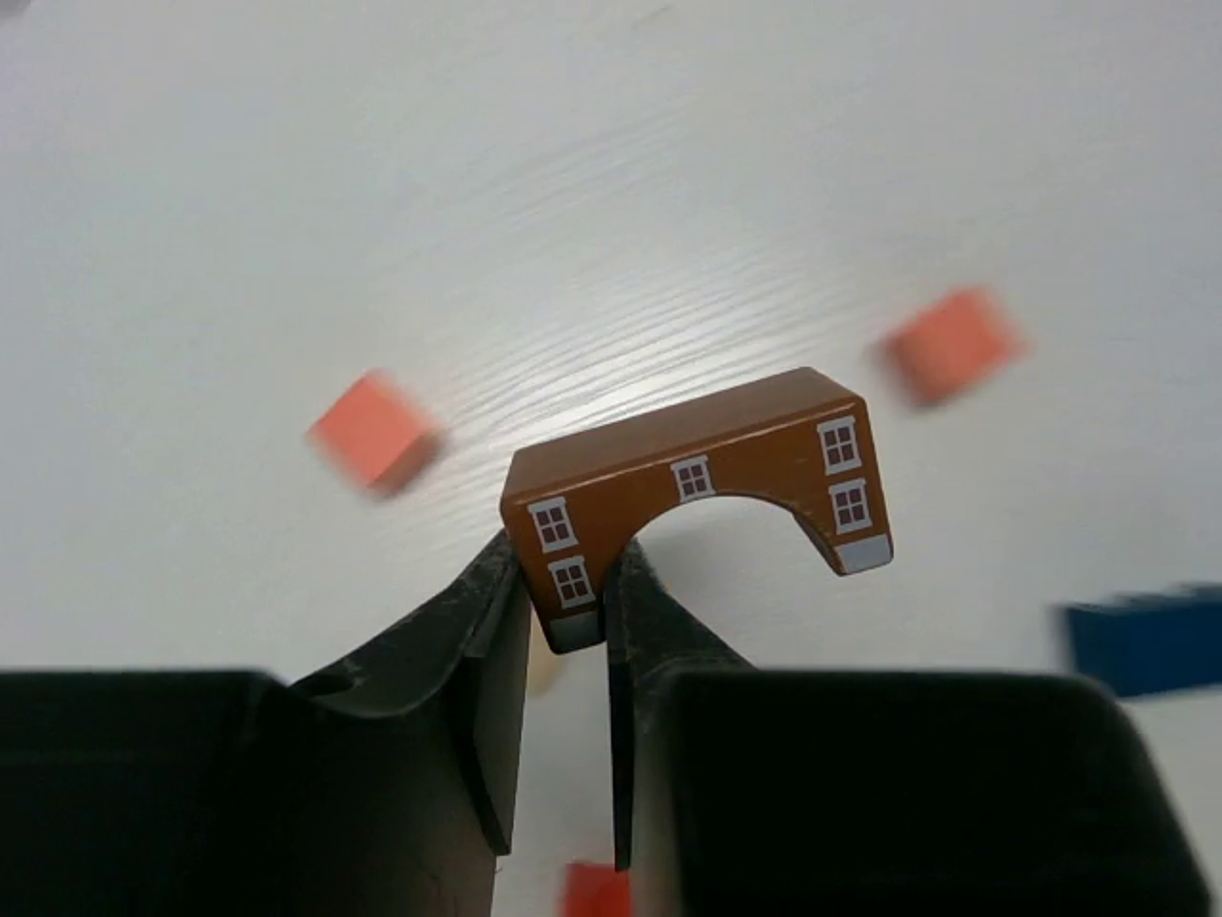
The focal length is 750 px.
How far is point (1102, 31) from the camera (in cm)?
28.1
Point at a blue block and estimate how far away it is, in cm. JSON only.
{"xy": [1142, 644], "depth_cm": 25.1}
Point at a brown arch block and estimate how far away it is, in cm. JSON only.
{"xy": [787, 440], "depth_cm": 11.6}
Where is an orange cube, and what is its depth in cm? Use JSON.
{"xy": [375, 434], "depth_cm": 24.7}
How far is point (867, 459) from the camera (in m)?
0.118
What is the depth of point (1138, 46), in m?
0.280
